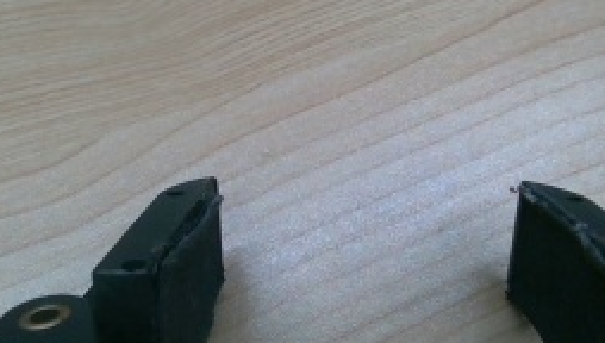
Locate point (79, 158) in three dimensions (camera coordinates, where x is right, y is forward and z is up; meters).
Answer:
(-0.052, 0.123, 0.003)

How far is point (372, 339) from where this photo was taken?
9.9 centimetres

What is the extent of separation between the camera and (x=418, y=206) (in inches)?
4.53

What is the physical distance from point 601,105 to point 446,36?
44mm

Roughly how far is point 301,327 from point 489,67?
0.08 m

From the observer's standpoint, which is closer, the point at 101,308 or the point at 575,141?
the point at 101,308

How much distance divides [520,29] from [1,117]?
139 mm

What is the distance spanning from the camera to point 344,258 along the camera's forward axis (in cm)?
10.9

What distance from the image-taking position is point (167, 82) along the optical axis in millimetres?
136

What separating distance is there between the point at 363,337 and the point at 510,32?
95 mm

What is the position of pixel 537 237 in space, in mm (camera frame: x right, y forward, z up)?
(38, 81, -10)

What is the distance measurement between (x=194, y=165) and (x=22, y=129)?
0.146 ft

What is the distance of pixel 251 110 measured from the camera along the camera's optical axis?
13.0 centimetres

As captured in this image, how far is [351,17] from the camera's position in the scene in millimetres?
147

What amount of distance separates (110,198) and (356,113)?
6.1 centimetres

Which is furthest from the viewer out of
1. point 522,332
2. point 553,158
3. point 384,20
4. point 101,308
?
point 384,20

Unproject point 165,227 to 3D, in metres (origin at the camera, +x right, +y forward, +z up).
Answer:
(-0.020, 0.077, -0.008)

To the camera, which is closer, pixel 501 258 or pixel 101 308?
pixel 101 308

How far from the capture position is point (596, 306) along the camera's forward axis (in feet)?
0.22

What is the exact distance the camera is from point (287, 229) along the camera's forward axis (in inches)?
4.43

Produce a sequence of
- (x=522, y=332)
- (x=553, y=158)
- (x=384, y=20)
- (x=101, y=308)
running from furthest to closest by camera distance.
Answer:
(x=384, y=20), (x=553, y=158), (x=522, y=332), (x=101, y=308)

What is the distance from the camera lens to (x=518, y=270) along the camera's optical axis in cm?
9.8

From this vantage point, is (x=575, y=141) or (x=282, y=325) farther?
(x=575, y=141)
